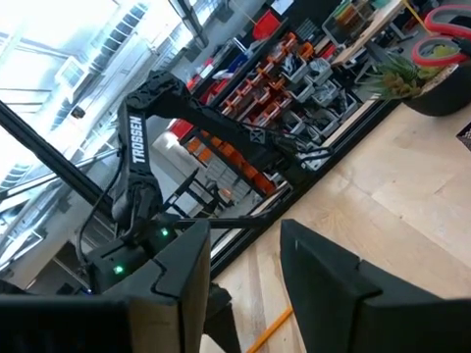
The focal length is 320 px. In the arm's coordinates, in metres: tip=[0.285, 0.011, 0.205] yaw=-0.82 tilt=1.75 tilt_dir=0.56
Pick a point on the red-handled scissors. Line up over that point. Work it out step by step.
Red-handled scissors: at (451, 30)
Where the gripper would land: below the image
Offset right in the image ≈ 0.280 m
Offset up in the image ≈ 0.243 m
Image right, in the arm's axes = (cos(yaw), sin(yaw)) = (cos(-0.82), sin(-0.82)) = (0.682, -0.731)
Image up, in the arm's axes = (-sin(yaw), cos(yaw)) = (0.731, 0.682)
Move = offset right * image right + offset up * image up = 0.280 * (0.682, -0.731) + 0.243 * (0.731, 0.682) = (0.369, -0.039) m
New position = tip + move = (0.285, 0.011) + (0.369, -0.039) = (0.654, -0.028) m
Distance to move = sqrt(0.369^2 + (-0.039)^2) = 0.371 m
Lined up before moving (within 0.02 m)? 0.371 >= 0.02, so no
